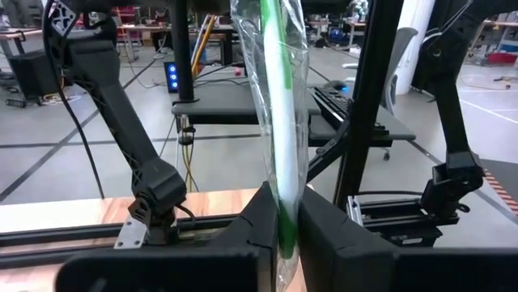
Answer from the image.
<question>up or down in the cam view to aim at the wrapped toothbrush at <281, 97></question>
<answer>up</answer>
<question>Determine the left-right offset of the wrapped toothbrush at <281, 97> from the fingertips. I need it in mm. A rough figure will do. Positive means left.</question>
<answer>3</answer>
